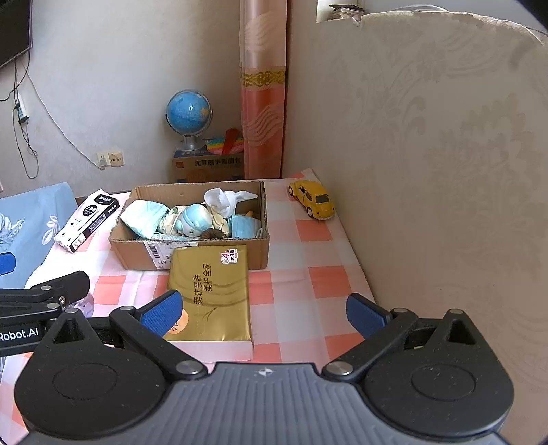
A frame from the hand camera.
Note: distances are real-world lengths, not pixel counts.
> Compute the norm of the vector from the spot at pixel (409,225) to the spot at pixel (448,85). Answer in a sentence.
The spot at pixel (409,225) and the spot at pixel (448,85) are 16 cm apart.
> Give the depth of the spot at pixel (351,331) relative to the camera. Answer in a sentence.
Along the camera's viewing axis, the spot at pixel (351,331) is 29 cm out.
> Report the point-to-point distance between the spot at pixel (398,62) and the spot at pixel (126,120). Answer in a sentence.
The spot at pixel (126,120) lies at a distance from the spot at pixel (398,62) of about 131 cm.
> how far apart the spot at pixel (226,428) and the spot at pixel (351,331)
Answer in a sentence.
The spot at pixel (351,331) lies at a distance from the spot at pixel (226,428) of about 29 cm.
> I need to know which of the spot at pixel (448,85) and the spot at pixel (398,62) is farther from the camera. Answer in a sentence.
In this photo, of the spot at pixel (448,85) and the spot at pixel (398,62), the more distant one is the spot at pixel (398,62).
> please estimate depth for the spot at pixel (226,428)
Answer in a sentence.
Seen from the camera, the spot at pixel (226,428) lies at a depth of 4 cm.
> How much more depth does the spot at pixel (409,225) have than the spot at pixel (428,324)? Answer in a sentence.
The difference in camera distance, the spot at pixel (409,225) minus the spot at pixel (428,324), is 18 cm.
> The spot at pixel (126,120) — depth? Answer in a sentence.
The z-distance from the camera to the spot at pixel (126,120) is 110 cm.
